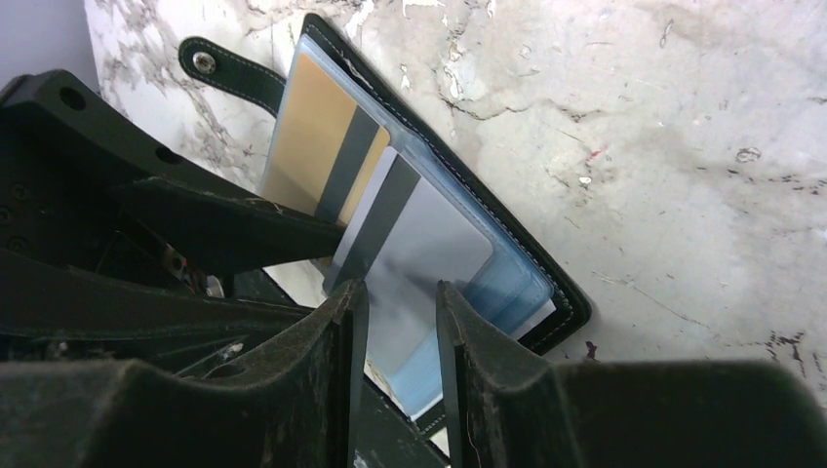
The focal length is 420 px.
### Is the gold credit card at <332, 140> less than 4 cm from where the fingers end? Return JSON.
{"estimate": false}

